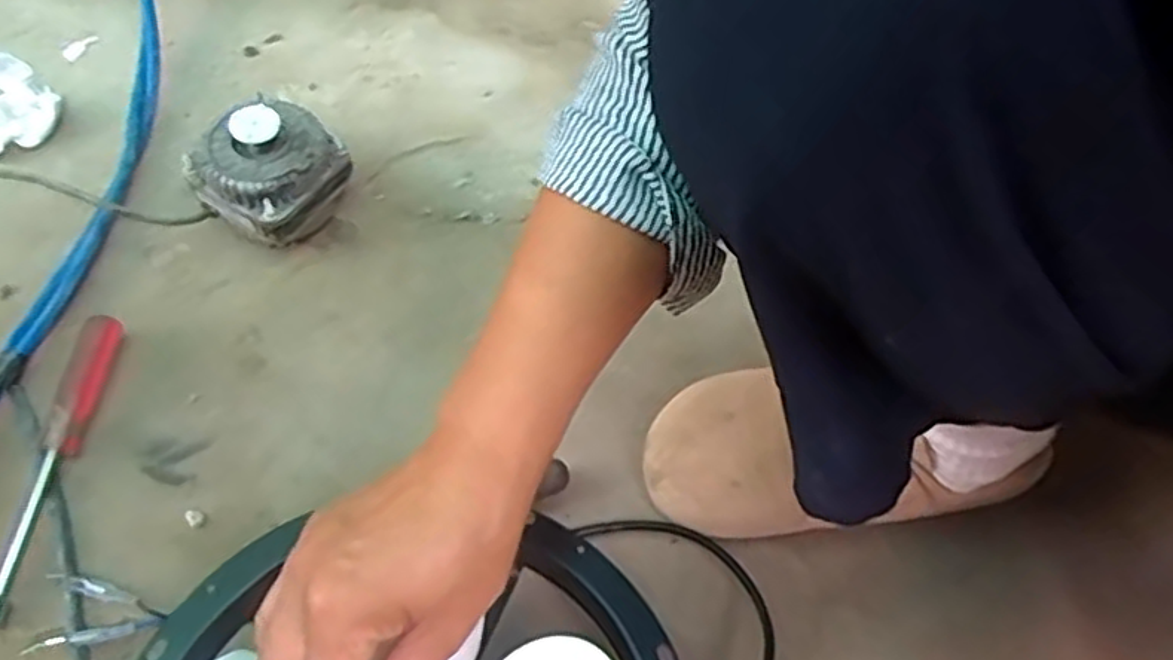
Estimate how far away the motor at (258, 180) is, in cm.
56.6
